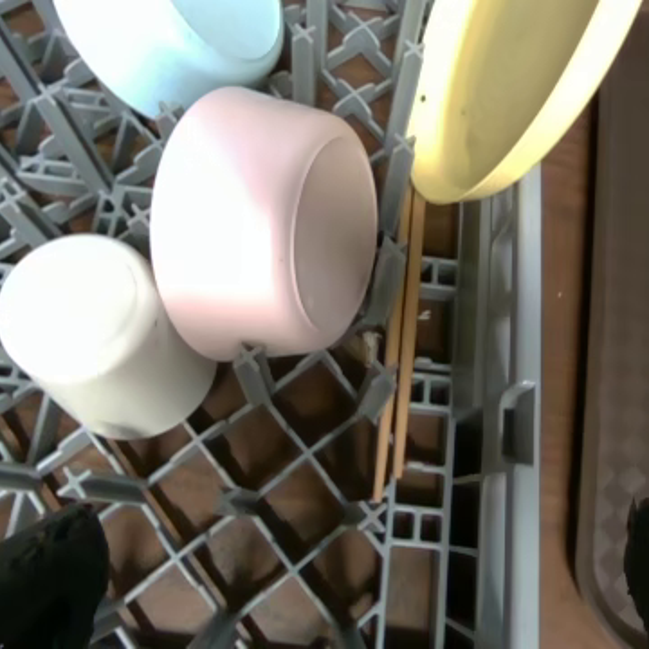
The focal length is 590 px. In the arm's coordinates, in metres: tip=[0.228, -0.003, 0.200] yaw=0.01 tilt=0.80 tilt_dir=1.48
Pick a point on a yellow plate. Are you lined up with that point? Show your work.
Yellow plate: pixel (520, 53)
Spot straight below the gripper: (315, 532)
Gap right in the picture ≈ 0.086 m
Gap up in the picture ≈ 0.214 m
Picture right, in the arm's axes = (cos(yaw), sin(yaw)) = (cos(0.01), sin(0.01)) = (1.000, 0.010)
Picture up, in the arm's axes = (-sin(yaw), cos(yaw)) = (-0.010, 1.000)
Move = gap right · picture right + gap up · picture up = 0.086 · (1.000, 0.010) + 0.214 · (-0.010, 1.000) = (0.084, 0.215) m
New position = tip + move = (0.228, -0.003) + (0.084, 0.215) = (0.312, 0.212) m
Length of the move = √(0.084² + 0.215²) = 0.231 m
Lined up (within 0.02 m)? 0.231 ≥ 0.02, so no
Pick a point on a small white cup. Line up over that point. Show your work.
Small white cup: pixel (91, 339)
Spot straight below the gripper: (315, 532)
Gap right in the picture ≈ -0.084 m
Gap up in the picture ≈ 0.063 m
Picture right, in the arm's axes = (cos(yaw), sin(yaw)) = (cos(0.01), sin(0.01)) = (1.000, 0.010)
Picture up, in the arm's axes = (-sin(yaw), cos(yaw)) = (-0.010, 1.000)
Move = gap right · picture right + gap up · picture up = -0.084 · (1.000, 0.010) + 0.063 · (-0.010, 1.000) = (-0.085, 0.062) m
New position = tip + move = (0.228, -0.003) + (-0.085, 0.062) = (0.143, 0.059) m
Length of the move = √((-0.085)² + 0.062²) = 0.105 m
Lined up to begin with (within 0.02 m)? 0.105 ≥ 0.02, so no
